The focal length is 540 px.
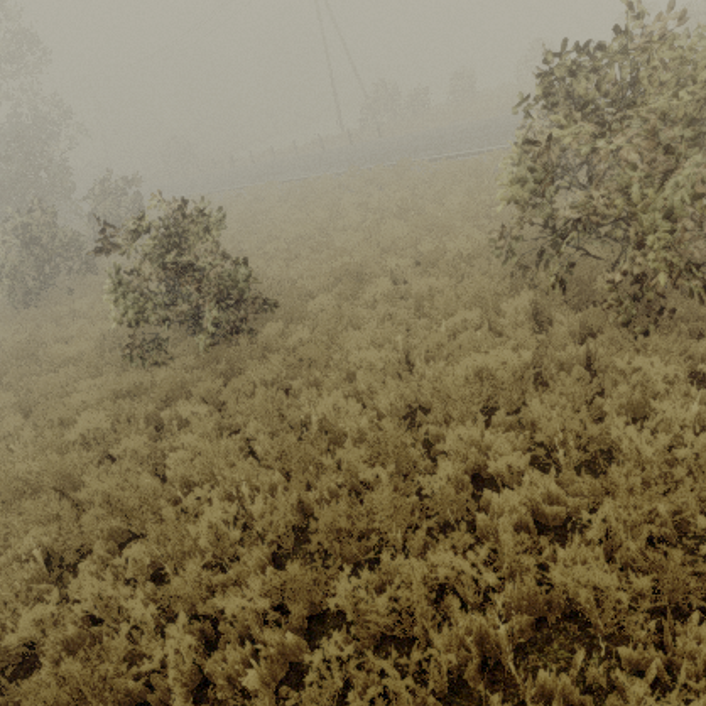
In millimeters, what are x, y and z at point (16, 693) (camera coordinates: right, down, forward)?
(-2914, 2938, 4395)

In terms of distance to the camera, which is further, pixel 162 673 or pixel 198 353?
pixel 198 353

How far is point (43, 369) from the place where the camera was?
1175 cm

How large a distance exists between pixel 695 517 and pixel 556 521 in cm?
105

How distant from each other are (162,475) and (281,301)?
17.3ft

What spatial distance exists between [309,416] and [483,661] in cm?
397

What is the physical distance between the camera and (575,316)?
7.69 m

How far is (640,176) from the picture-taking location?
22.5ft

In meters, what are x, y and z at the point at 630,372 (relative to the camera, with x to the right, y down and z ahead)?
(2.99, 0.22, 6.01)

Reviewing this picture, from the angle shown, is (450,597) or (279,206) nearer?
(450,597)

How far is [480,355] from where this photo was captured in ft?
22.0

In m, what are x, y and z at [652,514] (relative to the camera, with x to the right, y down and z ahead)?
(2.44, 1.33, 4.52)

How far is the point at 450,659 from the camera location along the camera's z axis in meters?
3.67

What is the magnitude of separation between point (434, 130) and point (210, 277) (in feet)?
70.6

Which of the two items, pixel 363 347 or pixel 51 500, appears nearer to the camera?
pixel 51 500

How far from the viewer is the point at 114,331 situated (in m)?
13.5

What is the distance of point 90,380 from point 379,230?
25.6 feet

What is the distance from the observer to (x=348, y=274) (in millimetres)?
11480

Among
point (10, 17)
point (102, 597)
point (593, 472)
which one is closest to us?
point (102, 597)

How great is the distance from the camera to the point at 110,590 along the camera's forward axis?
4934mm

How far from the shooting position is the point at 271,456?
6.18 metres

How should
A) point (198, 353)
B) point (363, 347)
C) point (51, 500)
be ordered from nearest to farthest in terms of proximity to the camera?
point (51, 500) < point (363, 347) < point (198, 353)
